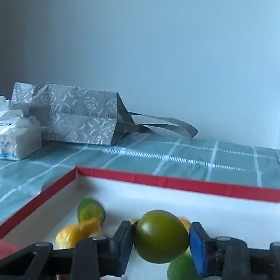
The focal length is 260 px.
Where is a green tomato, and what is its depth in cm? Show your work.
Pixel: (161, 236)
Opposite edges: (137, 252), (182, 221)
Span in the image = √((182 − 137)² + (252 − 221)²) = 55 px
Real span ≈ 3.0 cm
Distance = focal length × real span ÷ span in the image = 260 × 3.0 ÷ 55 = 14.2 cm
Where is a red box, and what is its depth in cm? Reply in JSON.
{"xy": [187, 184], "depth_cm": 34.6}
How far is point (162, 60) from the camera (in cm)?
75.3
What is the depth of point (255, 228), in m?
0.293
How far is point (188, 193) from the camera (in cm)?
34.4
